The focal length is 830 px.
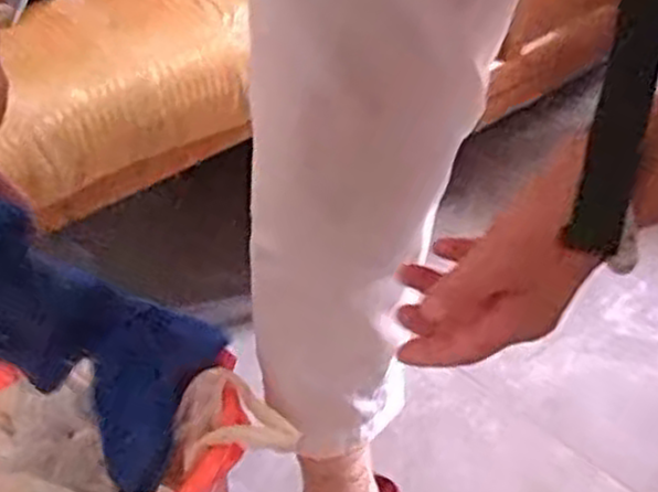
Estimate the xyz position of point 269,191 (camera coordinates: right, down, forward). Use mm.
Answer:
(-40, -34, 568)

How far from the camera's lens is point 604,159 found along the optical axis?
368 millimetres

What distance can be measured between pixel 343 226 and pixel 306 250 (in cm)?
3.4

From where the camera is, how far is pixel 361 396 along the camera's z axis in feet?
2.241

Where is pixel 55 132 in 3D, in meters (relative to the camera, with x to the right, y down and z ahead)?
(-0.231, -0.093, 0.717)

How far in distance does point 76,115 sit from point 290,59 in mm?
286

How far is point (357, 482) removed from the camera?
73.6 cm

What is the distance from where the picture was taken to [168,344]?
2.153 feet

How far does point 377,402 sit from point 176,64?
349 millimetres

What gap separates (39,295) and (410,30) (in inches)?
10.92

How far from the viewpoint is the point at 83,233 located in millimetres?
806

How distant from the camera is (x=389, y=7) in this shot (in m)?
0.493

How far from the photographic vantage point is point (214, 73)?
31.34 inches

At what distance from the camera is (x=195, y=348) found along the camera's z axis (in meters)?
0.671

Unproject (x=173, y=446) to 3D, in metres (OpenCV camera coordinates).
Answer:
(-0.121, 0.156, 0.631)

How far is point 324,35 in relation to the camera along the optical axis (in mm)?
504
